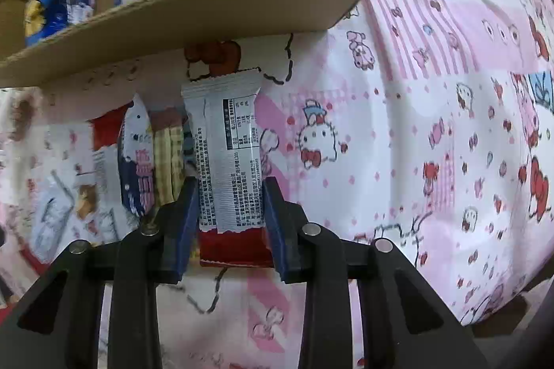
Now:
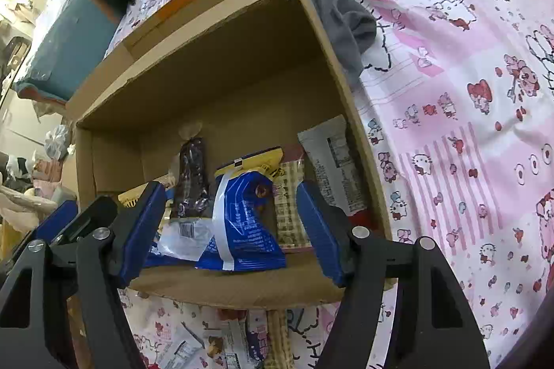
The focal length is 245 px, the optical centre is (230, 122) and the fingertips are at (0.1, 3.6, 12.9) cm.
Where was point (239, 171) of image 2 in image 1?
out of view
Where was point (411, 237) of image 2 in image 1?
[367, 44]
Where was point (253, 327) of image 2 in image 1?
[129, 150]
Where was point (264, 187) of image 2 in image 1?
out of view
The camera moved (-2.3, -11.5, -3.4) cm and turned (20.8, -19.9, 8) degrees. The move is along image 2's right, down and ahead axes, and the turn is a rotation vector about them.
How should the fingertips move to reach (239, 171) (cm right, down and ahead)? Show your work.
In image 1: out of view, so can't triangulate
Depth by eye ~ 20.7 cm
Right of the camera = (x - centre x) * depth / focal length = (239 - 230) * 20.7 / 245 = 0.8 cm
Down from the camera = (y - centre y) * depth / focal length = (171 - 122) * 20.7 / 245 = 4.1 cm
From the fingertips = (right, down, depth) - fingertips = (0.8, 4.1, 20.7) - (0.1, 3.6, 12.9) = (0.7, 0.5, 7.8) cm
Between the fingers? no
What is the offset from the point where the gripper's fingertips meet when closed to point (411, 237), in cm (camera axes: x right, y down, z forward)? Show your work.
In image 1: (367, 44)
Lens distortion: too large to triangulate
Depth by eye ~ 14.1 cm
Right of the camera ~ 14.6 cm
Down from the camera ~ 9.4 cm
From the fingertips = (right, down, depth) - fingertips = (14.6, 9.4, 14.1) - (0.1, 3.6, 12.9) = (14.5, 5.8, 1.2) cm
Between the fingers? no
